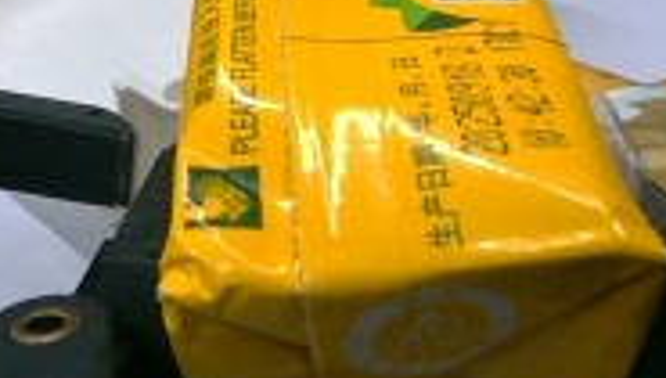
**depth from camera for the yellow drink carton seen at x=394, y=235
Use centimeters.**
6.5 centimetres

**Give the depth of the spot at pixel x=657, y=318 relative to the camera. Use centimeters.**
7.3 centimetres

**What distance is the spot at pixel x=394, y=37 from the camera at, in centimeters?**
8.2 centimetres

**Estimate how far from the lens the spot at pixel x=559, y=235 is. Use centimeters.**
6.5 centimetres

